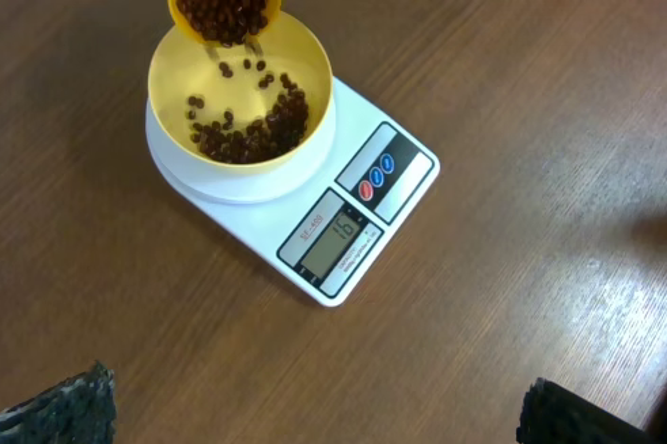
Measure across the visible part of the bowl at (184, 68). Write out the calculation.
Physical span ≈ 11.9 cm
Edges: (154, 108), (331, 84)
Apparent span = √((331 − 154)² + (108 − 84)²) = 179 px
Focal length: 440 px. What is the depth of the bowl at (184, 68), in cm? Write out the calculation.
Distance = focal length × physical span ÷ apparent span = 440 × 11.9 ÷ 179 = 29.3 cm
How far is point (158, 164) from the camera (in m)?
0.331
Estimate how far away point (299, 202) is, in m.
0.336
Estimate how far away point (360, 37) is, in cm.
40.0
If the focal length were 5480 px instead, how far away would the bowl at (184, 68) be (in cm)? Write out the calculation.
Distance = focal length × physical span ÷ apparent span = 5480 × 11.9 ÷ 179 = 364.3 cm
